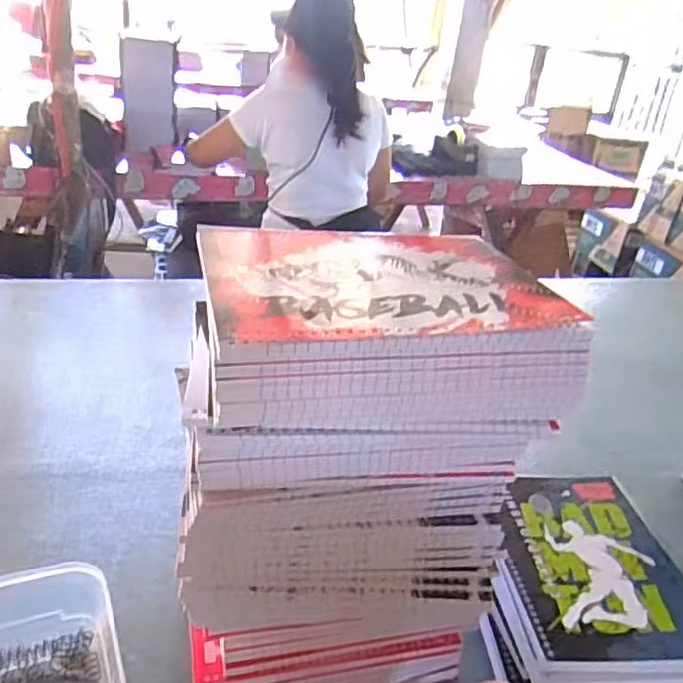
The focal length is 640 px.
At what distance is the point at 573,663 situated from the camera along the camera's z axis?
45.6 centimetres

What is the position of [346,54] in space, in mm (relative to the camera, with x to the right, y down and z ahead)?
(14, -719, 1609)

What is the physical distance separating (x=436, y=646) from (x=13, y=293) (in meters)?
0.948

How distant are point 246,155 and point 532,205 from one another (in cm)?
128.2

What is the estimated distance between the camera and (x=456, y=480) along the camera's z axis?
1.313 feet

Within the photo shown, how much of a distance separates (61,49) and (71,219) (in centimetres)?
48.1

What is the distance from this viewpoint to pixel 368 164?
5.935 feet

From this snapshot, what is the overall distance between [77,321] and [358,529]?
0.805 meters

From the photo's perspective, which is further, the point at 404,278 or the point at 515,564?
the point at 515,564

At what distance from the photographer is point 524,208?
2.753 m

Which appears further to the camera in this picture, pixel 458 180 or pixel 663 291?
pixel 458 180

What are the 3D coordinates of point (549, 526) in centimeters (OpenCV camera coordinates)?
(18.0, 16.0, 55.7)

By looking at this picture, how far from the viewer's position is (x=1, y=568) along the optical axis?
0.589 metres

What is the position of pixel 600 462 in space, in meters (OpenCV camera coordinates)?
(0.323, 0.151, 0.800)

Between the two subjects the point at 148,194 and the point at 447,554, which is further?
the point at 148,194

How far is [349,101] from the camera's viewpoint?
167.8cm

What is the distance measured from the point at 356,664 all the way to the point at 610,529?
0.813ft

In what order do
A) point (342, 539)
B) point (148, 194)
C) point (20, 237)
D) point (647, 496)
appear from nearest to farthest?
point (342, 539), point (647, 496), point (20, 237), point (148, 194)

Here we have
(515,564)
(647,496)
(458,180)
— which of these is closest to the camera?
(515,564)

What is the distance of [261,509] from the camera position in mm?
376

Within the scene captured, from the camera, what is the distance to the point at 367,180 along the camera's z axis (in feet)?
5.988

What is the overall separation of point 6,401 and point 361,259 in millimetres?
652

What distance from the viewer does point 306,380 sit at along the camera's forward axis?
0.310m
